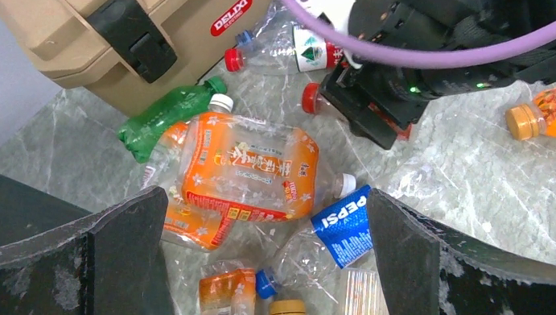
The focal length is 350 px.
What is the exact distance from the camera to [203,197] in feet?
1.161

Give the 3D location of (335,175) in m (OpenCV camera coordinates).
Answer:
(0.070, 0.021, 0.419)

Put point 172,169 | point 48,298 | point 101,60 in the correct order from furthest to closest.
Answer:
1. point 172,169
2. point 101,60
3. point 48,298

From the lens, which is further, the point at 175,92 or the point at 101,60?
the point at 175,92

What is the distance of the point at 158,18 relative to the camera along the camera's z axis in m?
0.374

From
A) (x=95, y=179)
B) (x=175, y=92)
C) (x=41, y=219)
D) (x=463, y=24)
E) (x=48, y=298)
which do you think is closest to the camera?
(x=48, y=298)

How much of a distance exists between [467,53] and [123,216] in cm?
18.2

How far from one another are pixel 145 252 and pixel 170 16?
1.175ft

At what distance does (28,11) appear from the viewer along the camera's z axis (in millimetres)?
342

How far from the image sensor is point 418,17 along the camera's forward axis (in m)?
0.203

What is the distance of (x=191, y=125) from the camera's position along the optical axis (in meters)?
0.370

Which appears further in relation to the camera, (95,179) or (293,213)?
(95,179)

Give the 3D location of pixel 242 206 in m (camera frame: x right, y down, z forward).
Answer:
(-0.036, 0.050, 0.359)

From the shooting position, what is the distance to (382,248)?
0.126 metres

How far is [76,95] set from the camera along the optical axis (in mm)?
580

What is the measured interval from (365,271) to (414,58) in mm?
229

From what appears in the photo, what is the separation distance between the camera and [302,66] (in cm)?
47.0

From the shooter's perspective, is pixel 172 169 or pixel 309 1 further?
pixel 172 169

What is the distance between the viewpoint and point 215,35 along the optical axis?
487 mm

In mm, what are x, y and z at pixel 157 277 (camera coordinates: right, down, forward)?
(-142, 141, 408)

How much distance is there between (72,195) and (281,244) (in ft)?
1.066

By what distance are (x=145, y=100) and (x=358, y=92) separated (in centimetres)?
28.9

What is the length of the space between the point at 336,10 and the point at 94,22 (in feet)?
0.774
